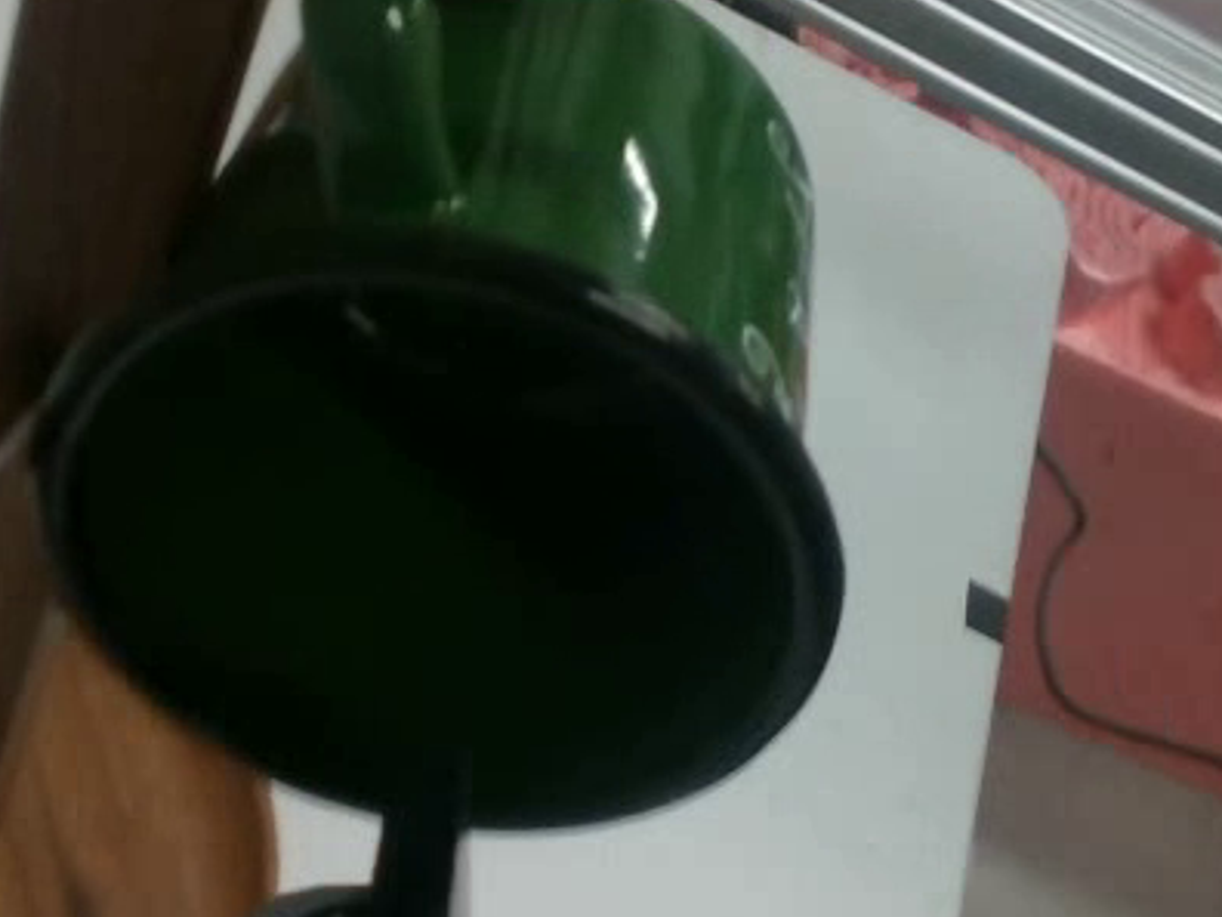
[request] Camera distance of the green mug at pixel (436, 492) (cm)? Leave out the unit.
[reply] 24.8
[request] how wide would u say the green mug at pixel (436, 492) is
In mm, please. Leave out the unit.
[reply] 79
